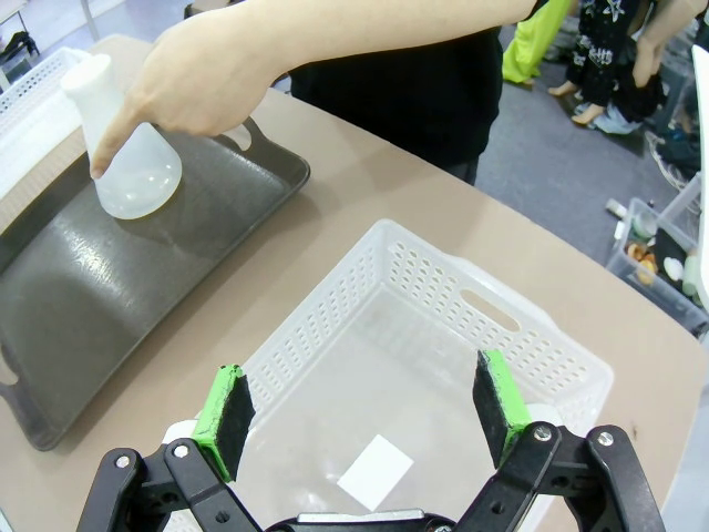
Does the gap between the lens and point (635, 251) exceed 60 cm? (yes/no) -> Yes.
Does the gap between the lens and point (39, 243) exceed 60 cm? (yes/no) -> No.
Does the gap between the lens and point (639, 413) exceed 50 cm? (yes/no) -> No.
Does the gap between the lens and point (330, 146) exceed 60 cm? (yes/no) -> No.
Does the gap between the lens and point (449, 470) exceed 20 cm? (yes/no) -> Yes.
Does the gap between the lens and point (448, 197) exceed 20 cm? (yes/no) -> Yes.
